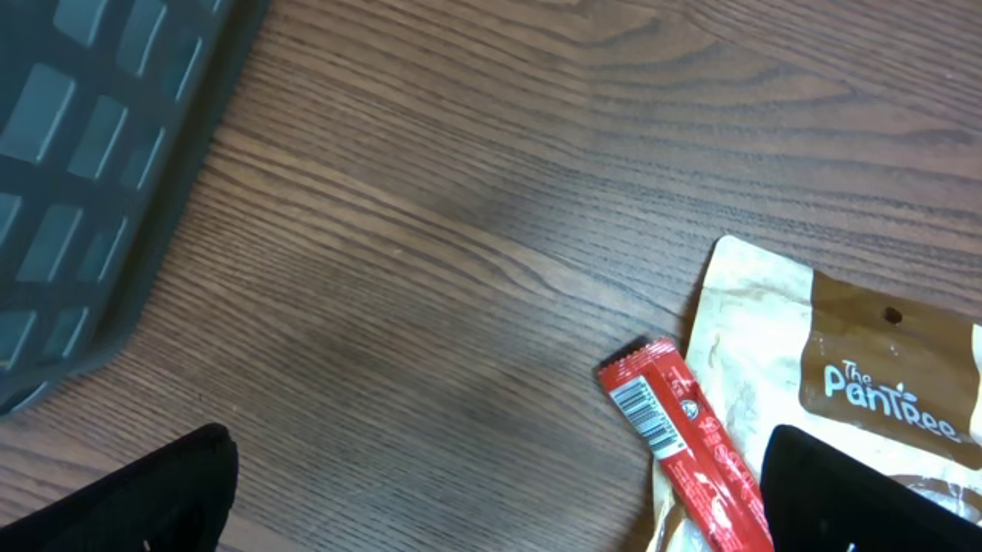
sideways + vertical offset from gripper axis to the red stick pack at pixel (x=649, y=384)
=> right 6.5 centimeters; down 5.8 centimeters
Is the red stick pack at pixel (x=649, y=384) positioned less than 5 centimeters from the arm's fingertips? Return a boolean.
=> false
